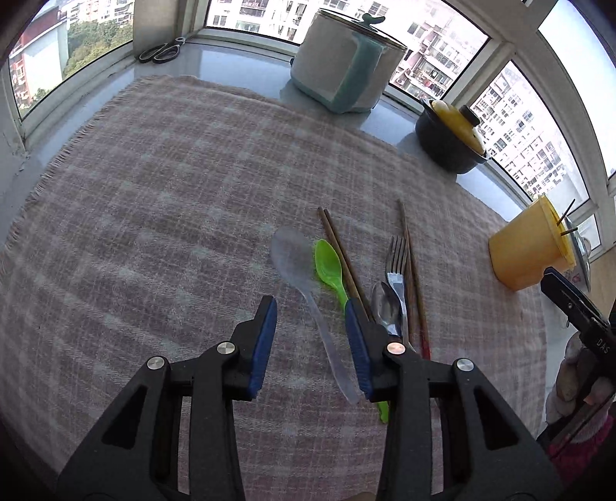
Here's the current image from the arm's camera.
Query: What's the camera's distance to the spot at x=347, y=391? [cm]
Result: 16.3 cm or so.
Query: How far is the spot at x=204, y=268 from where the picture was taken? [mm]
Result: About 171 mm.
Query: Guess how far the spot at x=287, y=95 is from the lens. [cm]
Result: Roughly 32.4 cm.
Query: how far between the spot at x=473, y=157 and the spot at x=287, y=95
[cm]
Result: Around 34.2 cm, point to point.
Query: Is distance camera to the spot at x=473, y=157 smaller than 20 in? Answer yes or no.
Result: yes
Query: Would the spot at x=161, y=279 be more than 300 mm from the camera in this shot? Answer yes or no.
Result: no
